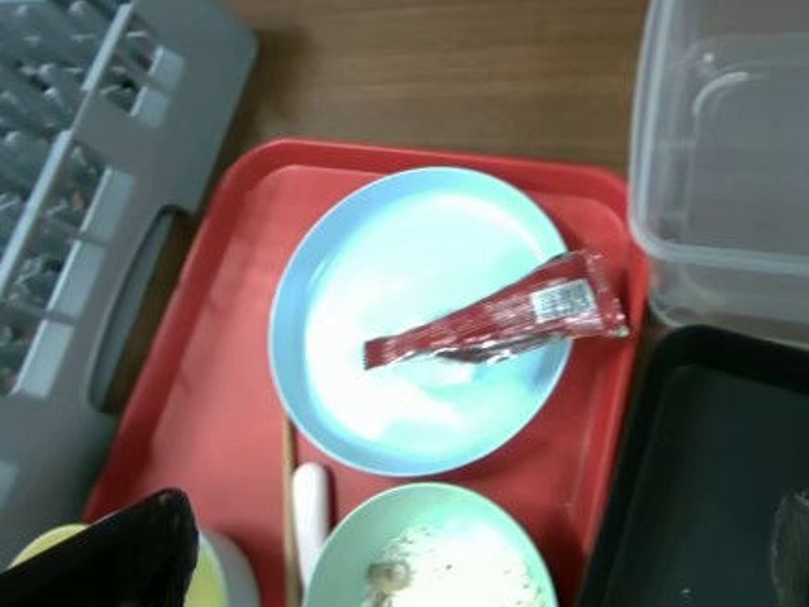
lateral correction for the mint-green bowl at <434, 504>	left
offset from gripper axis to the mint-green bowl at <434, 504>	left 0.03 m, down 0.14 m
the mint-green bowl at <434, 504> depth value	0.29 m
